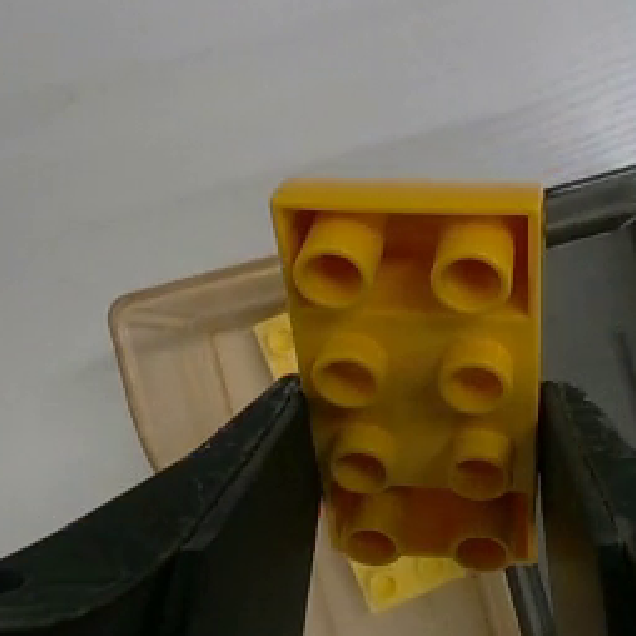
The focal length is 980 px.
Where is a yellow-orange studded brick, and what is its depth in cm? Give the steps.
Pixel: (409, 291)
Edges: (300, 374), (538, 379)
Span in pixels = √((538 − 300)² + (379 − 374)²) = 238 px
Actual span ≈ 3.1 cm
Distance from the camera = focal length × actual span / span in pixels = 980 × 3.1 / 238 = 12.8 cm
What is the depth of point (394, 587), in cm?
29.3
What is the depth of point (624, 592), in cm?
7.2
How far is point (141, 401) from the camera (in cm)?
24.8
